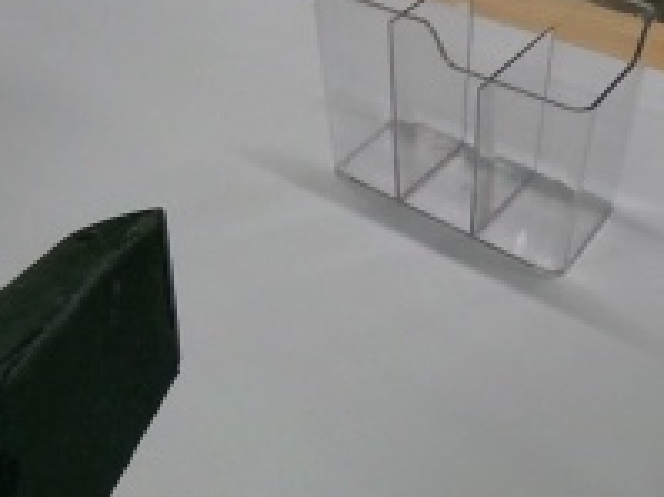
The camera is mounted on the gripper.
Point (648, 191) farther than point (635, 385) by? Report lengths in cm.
7.2 centimetres

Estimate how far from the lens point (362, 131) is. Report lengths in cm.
32.6 centimetres

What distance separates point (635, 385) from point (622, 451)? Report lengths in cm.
2.8 centimetres

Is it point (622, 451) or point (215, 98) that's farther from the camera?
point (215, 98)

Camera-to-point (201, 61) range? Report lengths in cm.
44.7 centimetres

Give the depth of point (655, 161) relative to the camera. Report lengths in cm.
34.5 centimetres

